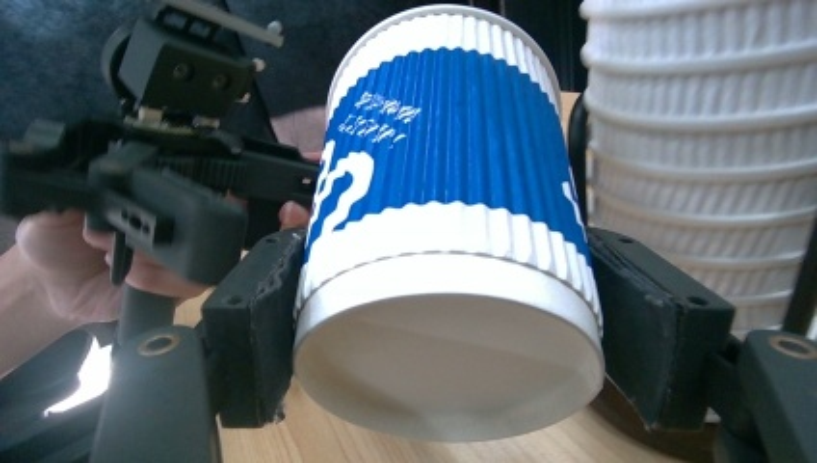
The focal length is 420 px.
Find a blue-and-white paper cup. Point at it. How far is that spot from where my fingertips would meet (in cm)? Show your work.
Where the fingertips would meet: pixel (440, 263), depth ≈ 11.2 cm
Blue-and-white paper cup: pixel (449, 348), depth ≈ 7.2 cm
Forward = object depth − fingertip depth = 7.2 − 11.2 = -4.0 cm
Right of the fingertips ≈ -0.2 cm
Down from the fingertips ≈ 1.2 cm
Straight-line distance = √(forward² + right² + down²) = √((-4.0)² + (-0.2)² + 1.2²) = 4.2 cm
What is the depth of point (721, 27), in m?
0.098
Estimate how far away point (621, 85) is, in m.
0.122
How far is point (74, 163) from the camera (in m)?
0.136
